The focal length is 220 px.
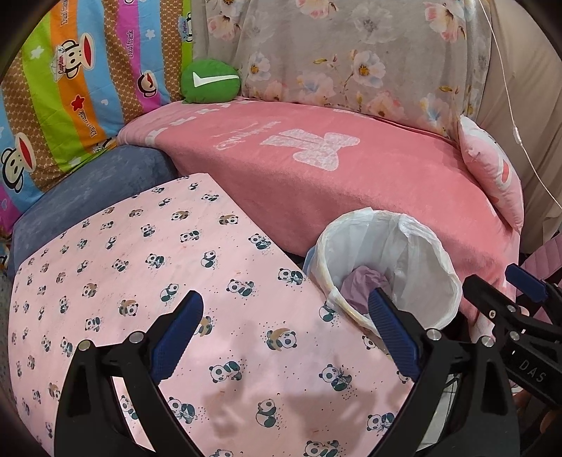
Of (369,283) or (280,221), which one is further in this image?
(280,221)

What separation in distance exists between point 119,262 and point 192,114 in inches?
29.83

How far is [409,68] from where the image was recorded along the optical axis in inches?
23.31

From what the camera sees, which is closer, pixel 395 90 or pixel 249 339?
pixel 249 339

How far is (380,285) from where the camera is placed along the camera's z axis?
16.65 inches

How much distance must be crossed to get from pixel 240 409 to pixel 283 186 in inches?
16.24

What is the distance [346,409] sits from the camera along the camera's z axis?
0.539ft

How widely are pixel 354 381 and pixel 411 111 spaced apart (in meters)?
0.985

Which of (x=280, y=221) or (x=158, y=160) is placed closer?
(x=280, y=221)

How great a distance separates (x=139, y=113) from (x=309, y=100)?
863mm

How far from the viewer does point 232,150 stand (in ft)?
1.642

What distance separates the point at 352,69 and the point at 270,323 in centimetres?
99.4

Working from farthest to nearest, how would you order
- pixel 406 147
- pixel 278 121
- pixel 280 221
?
1. pixel 278 121
2. pixel 406 147
3. pixel 280 221

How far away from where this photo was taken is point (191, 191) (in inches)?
17.37

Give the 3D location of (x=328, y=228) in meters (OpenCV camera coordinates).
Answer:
(0.067, -0.003, 0.336)

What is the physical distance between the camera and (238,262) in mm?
307

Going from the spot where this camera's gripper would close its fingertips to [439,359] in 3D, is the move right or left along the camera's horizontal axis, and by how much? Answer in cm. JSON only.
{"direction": "right", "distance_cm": 5.4}

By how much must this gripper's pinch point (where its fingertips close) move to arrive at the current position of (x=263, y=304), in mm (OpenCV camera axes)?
(-28, 58, 129)

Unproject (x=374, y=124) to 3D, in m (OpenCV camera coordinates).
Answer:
(0.362, -0.430, 0.754)

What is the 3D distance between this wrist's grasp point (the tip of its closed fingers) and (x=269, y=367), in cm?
13.6

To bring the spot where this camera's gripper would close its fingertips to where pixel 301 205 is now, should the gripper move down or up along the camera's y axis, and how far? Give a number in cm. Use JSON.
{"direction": "up", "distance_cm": 8.9}

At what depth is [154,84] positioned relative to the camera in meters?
0.742

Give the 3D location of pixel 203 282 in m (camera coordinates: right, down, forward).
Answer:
(-0.113, 0.071, 0.277)

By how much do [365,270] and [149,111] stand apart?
1.174m

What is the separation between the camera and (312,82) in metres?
0.858

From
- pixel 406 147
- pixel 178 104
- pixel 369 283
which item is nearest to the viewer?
pixel 369 283

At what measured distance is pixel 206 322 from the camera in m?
0.234
